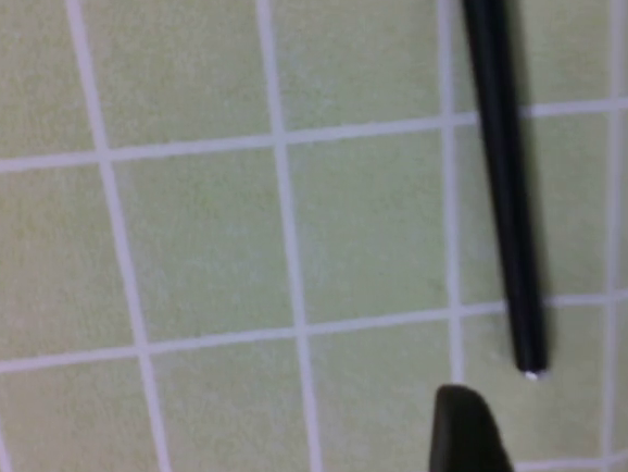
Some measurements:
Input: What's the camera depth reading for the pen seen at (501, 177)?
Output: 157 mm.
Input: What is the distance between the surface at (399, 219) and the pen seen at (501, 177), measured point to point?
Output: 26 mm.
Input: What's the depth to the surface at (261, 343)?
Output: 167 mm.
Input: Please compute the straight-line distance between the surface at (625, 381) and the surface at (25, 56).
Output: 172 mm.
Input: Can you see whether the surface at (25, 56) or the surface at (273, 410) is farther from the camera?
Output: The surface at (273, 410).
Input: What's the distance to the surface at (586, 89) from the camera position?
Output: 157 mm.
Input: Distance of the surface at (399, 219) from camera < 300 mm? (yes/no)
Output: Yes.
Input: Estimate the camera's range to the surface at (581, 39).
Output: 153 mm.
